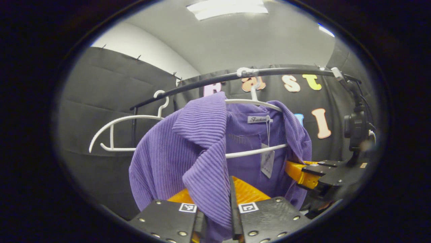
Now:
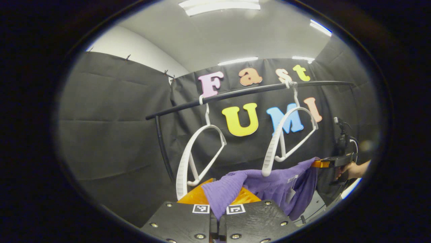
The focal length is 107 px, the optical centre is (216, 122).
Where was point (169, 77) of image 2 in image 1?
[177, 79]
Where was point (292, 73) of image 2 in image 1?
[301, 81]
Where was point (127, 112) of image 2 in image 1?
[129, 106]
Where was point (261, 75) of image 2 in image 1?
[265, 81]
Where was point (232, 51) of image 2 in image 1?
[247, 58]
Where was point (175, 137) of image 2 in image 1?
hidden
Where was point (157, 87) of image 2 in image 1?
[162, 87]
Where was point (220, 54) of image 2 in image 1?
[234, 60]
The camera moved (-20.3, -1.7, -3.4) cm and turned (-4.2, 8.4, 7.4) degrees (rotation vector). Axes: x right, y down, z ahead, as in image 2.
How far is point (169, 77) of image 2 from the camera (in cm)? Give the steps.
Match in image 1: (177, 79)
Lens distortion: too large to triangulate
Depth ≈ 130.9 cm
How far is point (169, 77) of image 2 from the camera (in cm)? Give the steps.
Match in image 1: (177, 79)
Lens distortion: too large to triangulate
Depth ≈ 130.3 cm
